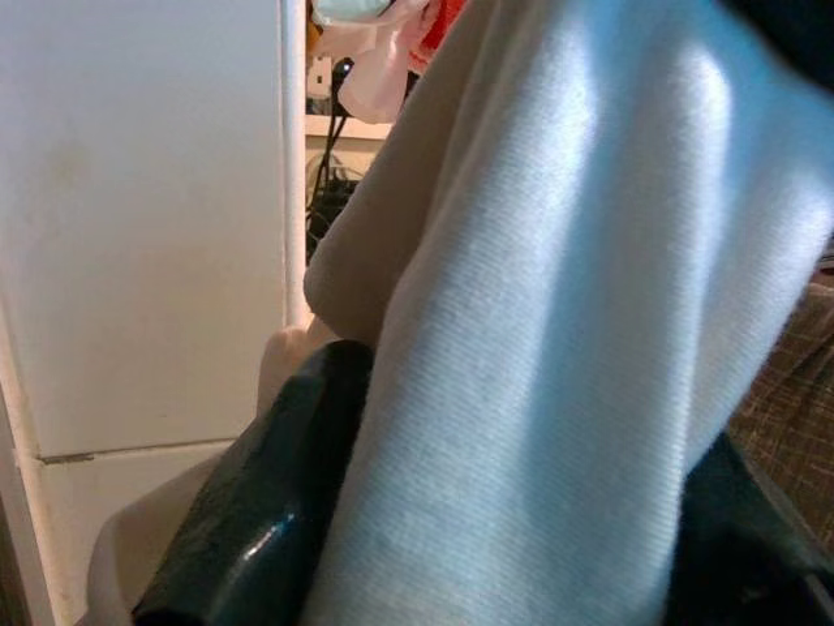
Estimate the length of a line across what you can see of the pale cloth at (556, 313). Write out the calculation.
True size ≈ 7.2 cm
Opposite edges: (313, 310), (787, 316)
Size in pixels = √((787 - 313)² + (316 - 310)²) = 474 px
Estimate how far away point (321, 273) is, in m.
0.10
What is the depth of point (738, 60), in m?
0.06
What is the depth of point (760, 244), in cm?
5.9
